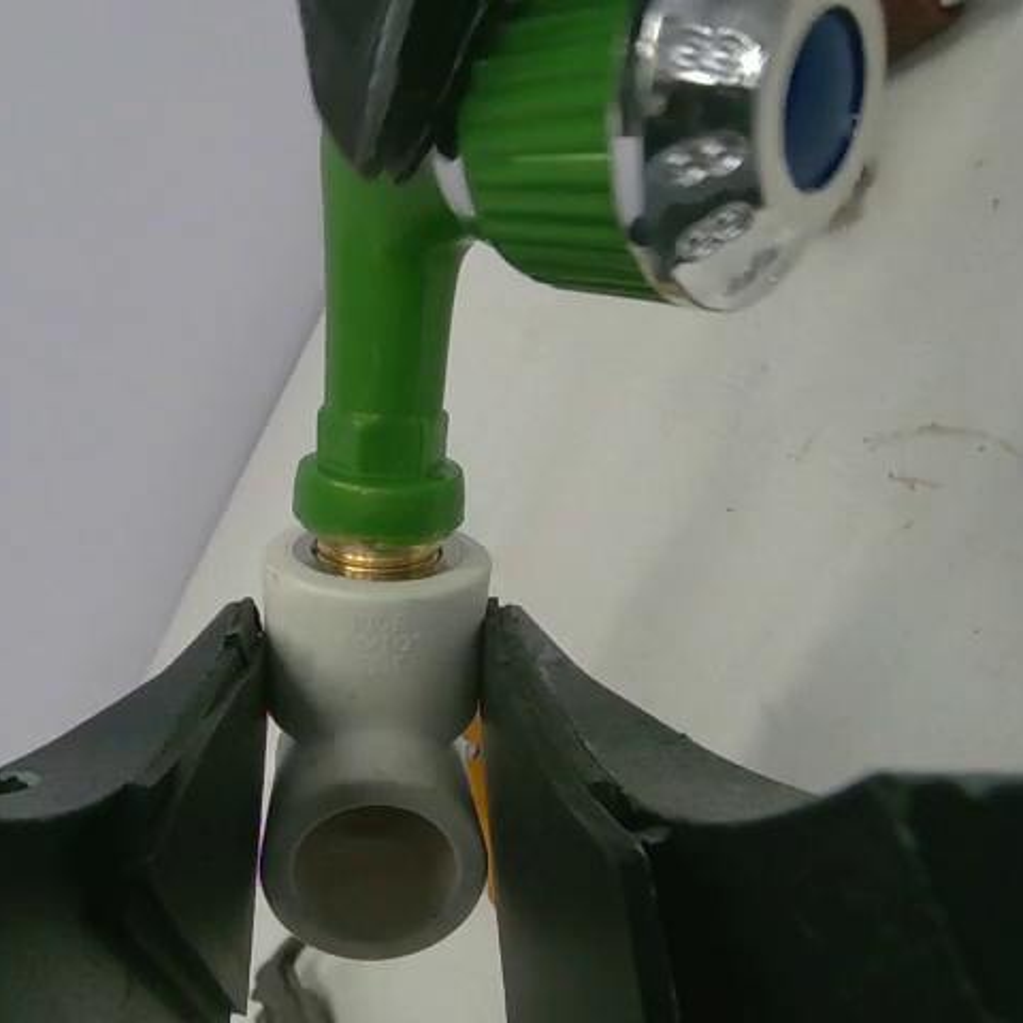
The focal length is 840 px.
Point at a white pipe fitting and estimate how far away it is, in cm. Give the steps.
Position in the image: (374, 847)
Edges: (371, 958), (377, 581)
Size in the image = sqrt((377 - 371)^2 + (958 - 581)^2) = 377 px
Real size ≈ 5.4 cm
Distance from the camera = focal length * real size / size in the image = 840 * 5.4 / 377 = 12.0 cm
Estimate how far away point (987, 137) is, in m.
0.245
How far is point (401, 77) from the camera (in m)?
0.078
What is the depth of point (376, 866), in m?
0.119
